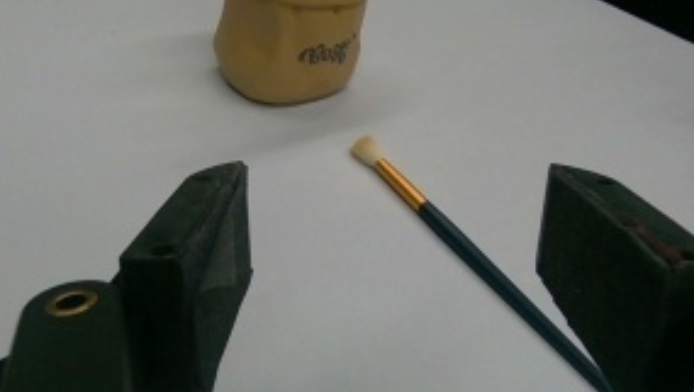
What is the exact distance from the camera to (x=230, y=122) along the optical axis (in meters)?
0.276

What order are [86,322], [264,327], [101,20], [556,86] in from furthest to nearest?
[556,86], [101,20], [264,327], [86,322]

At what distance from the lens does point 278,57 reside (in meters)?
0.276

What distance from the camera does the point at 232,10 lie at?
0.918ft

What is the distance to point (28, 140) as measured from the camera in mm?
229

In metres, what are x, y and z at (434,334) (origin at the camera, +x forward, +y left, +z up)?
(0.197, -0.032, -0.051)

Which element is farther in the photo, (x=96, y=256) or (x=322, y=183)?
(x=322, y=183)

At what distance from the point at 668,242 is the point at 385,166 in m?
0.195

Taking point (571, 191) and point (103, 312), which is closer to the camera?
point (103, 312)

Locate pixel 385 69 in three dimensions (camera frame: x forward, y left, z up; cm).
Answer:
(36.1, -2.7, 8.7)

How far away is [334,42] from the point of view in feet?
0.940

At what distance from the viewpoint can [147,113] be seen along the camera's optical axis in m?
0.266

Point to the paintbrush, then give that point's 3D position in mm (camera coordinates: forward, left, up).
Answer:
(473, 252), at (231, -55, -24)

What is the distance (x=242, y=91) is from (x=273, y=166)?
0.211 ft

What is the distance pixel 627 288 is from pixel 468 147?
0.771 feet

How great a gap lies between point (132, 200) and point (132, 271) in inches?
6.26

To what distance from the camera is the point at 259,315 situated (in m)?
0.186

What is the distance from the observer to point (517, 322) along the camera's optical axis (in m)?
0.211
